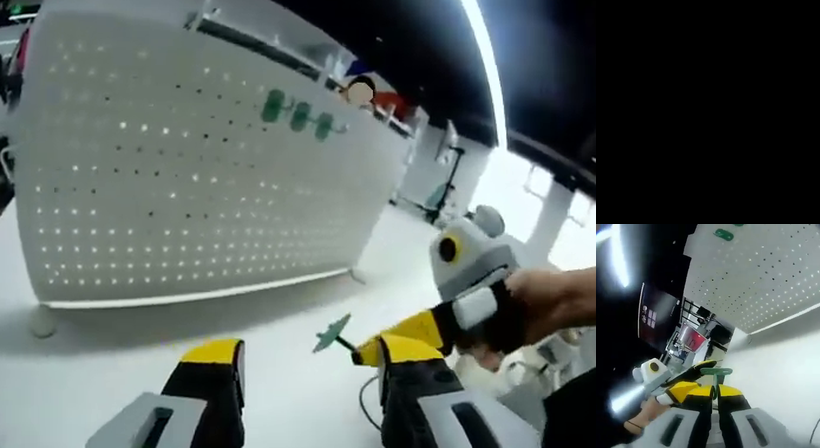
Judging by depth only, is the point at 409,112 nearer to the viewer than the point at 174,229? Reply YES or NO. NO
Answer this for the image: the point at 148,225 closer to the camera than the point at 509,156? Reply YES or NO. YES
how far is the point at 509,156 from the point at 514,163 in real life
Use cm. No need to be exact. approximately 20 cm
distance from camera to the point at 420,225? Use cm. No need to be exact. approximately 171 cm
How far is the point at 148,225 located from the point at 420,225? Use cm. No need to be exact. approximately 181 cm
